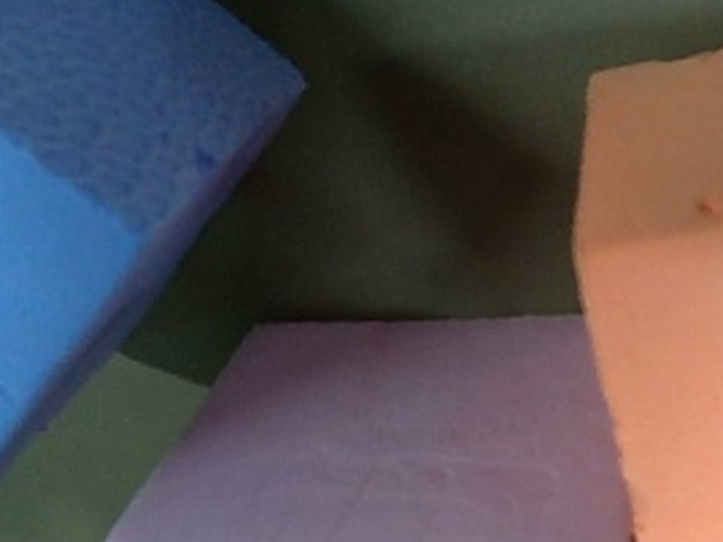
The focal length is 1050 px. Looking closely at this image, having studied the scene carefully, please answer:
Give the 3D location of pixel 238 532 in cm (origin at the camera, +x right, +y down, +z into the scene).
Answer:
(-1.4, 3.0, 12.0)

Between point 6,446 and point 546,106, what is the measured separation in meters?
0.080

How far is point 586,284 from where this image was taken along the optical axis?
86mm

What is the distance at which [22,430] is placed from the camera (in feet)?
0.384

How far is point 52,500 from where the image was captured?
19.2 cm

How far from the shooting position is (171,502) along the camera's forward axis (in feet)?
0.416

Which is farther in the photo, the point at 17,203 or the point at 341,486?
the point at 341,486

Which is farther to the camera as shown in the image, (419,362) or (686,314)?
(419,362)

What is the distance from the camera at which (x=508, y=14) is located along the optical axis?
5.37 inches

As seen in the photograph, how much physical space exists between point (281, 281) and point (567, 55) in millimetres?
55

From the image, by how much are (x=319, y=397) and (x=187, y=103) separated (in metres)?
0.045

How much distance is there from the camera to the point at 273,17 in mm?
144

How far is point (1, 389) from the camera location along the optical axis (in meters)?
0.107

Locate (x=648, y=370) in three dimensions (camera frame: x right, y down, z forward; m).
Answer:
(0.024, 0.009, 0.088)

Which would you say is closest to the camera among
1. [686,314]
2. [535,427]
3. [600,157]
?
[686,314]

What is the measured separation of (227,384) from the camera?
0.151 metres

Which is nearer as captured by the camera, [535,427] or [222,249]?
[535,427]

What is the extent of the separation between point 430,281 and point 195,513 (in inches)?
2.00

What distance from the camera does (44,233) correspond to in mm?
98

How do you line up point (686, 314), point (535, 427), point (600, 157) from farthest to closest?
point (535, 427), point (600, 157), point (686, 314)

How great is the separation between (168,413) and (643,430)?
10.5 cm

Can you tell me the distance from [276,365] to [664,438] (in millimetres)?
75

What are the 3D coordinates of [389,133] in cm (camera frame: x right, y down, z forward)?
(0.4, -1.9, 14.7)
